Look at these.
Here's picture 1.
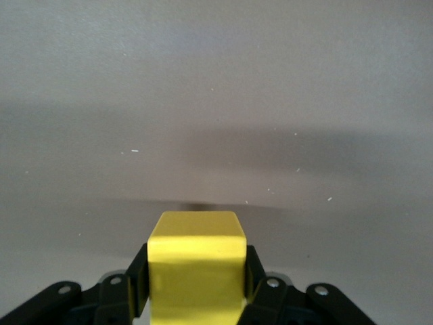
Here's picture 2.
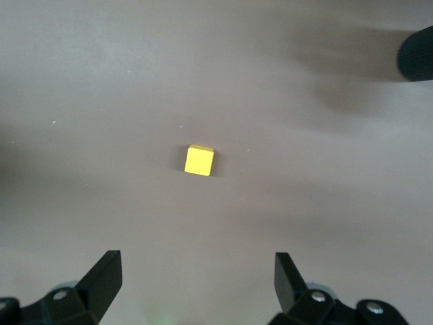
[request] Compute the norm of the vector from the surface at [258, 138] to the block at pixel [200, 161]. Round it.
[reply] ~13 centimeters
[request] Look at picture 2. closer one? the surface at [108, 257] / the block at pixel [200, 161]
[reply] the surface at [108, 257]
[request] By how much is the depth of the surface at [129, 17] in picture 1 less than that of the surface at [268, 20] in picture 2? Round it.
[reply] 34 centimeters
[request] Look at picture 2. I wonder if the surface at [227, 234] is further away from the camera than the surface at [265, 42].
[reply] yes
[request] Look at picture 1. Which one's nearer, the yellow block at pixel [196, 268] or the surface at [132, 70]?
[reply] the yellow block at pixel [196, 268]
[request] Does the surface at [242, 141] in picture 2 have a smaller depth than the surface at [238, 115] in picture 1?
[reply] no
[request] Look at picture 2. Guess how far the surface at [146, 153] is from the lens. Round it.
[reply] ~56 centimeters
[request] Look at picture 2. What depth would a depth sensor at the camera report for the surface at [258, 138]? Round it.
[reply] ~55 centimeters
